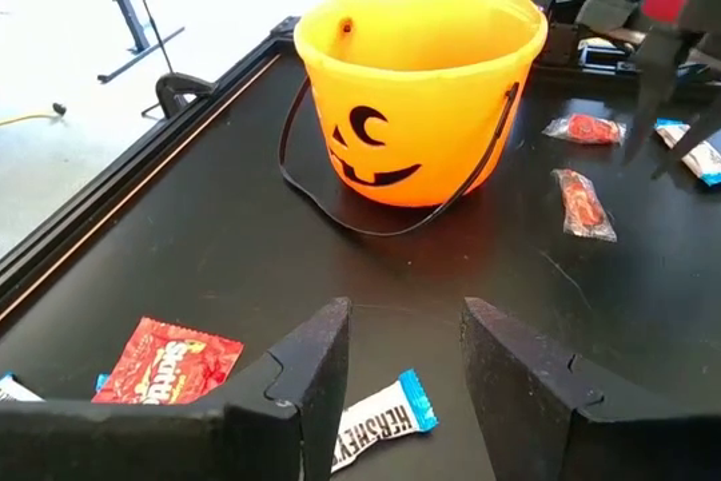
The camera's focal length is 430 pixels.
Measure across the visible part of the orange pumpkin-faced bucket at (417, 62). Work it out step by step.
Actual span ≈ 14.0 cm
Opposite edges: (315, 103), (517, 103)
Apparent span = 517 - 315 = 202 px
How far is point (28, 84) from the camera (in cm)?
251.1
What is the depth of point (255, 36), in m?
2.728
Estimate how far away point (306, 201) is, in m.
0.391
